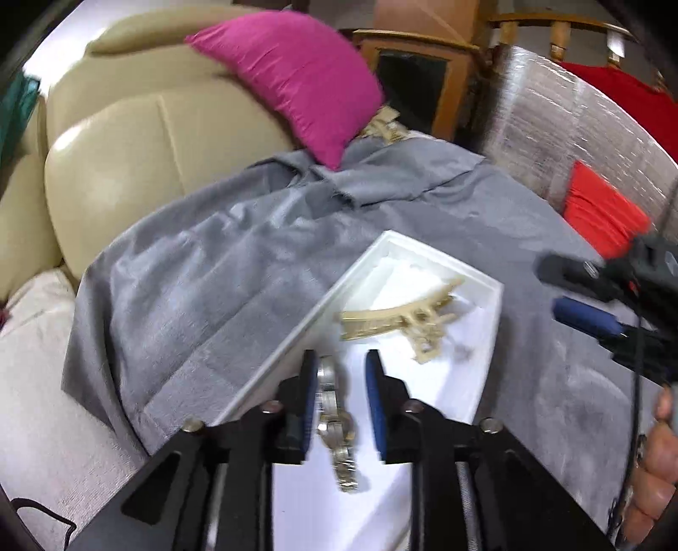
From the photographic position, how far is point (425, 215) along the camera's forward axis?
0.411m

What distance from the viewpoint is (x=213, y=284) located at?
0.244 m

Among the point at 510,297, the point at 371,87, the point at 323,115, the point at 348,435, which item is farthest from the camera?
the point at 371,87

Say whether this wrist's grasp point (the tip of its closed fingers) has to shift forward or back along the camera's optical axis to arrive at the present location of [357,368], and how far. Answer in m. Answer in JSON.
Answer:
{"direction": "forward", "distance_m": 0.073}

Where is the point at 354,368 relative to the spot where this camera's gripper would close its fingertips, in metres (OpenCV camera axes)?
(0.013, 0.028, 0.073)

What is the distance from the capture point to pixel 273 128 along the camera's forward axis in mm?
401

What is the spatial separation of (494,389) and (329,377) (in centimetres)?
15.4

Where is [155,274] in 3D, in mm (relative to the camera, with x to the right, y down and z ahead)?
(-214, -18, 249)

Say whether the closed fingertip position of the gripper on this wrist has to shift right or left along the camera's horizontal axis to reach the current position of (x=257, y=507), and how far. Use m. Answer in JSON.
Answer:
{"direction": "left", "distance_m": 0.017}

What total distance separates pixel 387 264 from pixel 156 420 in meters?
0.277

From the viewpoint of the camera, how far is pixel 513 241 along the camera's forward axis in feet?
1.411

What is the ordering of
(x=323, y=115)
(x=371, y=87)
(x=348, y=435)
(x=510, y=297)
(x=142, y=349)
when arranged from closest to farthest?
(x=348, y=435), (x=142, y=349), (x=510, y=297), (x=323, y=115), (x=371, y=87)

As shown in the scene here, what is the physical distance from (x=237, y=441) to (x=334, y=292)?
156 mm

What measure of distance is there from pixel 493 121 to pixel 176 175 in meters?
1.046

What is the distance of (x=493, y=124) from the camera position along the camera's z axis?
71.8cm

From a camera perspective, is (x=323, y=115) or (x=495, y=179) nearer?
(x=323, y=115)

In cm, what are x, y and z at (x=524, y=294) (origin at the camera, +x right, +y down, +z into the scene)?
(26.6, 0.6, 30.2)

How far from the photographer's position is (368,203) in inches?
16.31

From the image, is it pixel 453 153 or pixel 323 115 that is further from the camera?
pixel 453 153

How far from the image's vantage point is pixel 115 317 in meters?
0.213

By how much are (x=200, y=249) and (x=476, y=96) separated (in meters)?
1.058

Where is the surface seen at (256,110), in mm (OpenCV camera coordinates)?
(-149, -326, 372)

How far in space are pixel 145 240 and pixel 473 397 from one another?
1.310 feet

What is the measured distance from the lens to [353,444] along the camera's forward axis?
0.530 ft

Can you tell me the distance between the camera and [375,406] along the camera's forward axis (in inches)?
3.33

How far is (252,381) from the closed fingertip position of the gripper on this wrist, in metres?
0.064

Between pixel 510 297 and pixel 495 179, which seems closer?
pixel 510 297
